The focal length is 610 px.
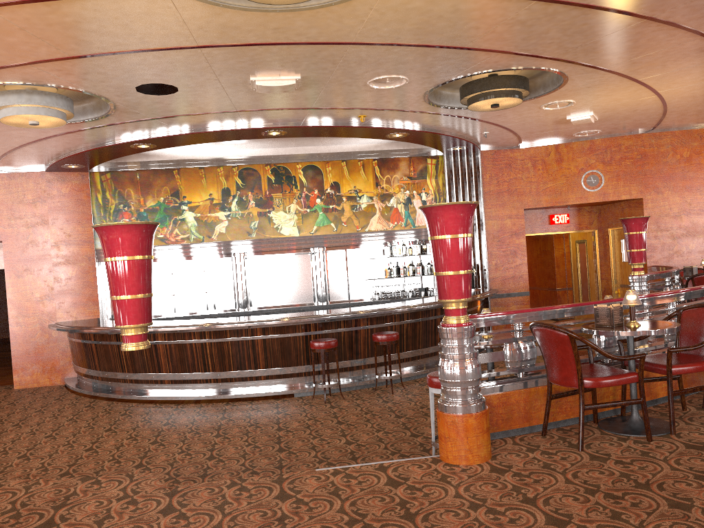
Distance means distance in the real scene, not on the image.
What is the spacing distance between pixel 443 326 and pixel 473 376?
36cm

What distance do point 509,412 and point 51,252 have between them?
8.53 m

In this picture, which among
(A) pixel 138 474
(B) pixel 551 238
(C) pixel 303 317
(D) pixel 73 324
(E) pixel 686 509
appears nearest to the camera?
(E) pixel 686 509

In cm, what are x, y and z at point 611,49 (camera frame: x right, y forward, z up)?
(256, 600, 219)

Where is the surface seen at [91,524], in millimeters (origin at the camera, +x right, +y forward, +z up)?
(-1398, 3267, -1349)

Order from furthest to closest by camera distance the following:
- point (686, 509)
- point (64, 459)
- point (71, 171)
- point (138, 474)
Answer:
point (71, 171), point (64, 459), point (138, 474), point (686, 509)

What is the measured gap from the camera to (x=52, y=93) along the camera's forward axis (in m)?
6.29

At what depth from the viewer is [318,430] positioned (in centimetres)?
625

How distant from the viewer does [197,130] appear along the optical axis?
8.05m

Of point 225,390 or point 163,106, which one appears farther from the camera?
point 225,390

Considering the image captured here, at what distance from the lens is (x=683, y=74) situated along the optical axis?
7.09m

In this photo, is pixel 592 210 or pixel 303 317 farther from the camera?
pixel 592 210

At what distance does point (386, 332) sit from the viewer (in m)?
7.94

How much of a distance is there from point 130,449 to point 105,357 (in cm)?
302

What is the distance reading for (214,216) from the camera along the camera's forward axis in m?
10.7

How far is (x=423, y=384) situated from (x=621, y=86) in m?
4.49

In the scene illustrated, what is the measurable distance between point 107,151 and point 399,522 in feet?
24.7

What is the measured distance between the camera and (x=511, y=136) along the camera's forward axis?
10194 mm

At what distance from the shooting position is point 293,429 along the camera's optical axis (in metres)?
6.37

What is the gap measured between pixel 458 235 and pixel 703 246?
8.60m

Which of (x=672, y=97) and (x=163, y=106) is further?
(x=672, y=97)

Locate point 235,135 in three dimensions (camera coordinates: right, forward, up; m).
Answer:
(-1.60, 8.37, 1.88)

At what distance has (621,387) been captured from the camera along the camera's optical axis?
4.67 m
